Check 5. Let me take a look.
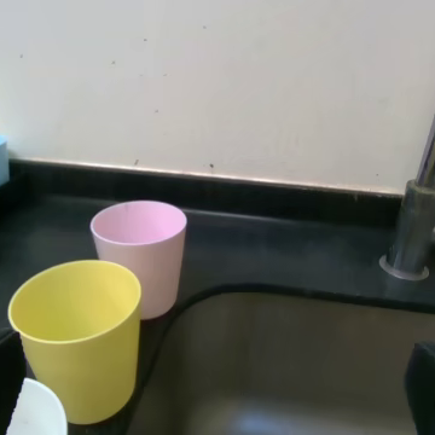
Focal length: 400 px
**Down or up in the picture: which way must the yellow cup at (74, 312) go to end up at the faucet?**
up

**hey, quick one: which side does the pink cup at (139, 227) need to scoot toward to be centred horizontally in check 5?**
right

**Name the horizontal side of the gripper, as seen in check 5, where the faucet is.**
right

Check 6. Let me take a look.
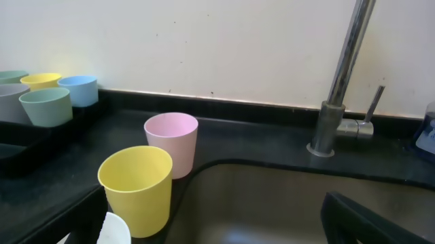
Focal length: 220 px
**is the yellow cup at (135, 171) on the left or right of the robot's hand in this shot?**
left

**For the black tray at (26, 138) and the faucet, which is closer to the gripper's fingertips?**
the faucet

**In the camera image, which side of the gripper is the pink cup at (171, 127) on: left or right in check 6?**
left

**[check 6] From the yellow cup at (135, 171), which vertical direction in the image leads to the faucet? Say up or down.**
up

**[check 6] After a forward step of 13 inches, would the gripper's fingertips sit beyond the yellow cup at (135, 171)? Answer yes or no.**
yes

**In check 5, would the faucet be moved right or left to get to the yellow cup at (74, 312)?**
left

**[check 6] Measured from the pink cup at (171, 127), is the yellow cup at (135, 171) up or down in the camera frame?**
down

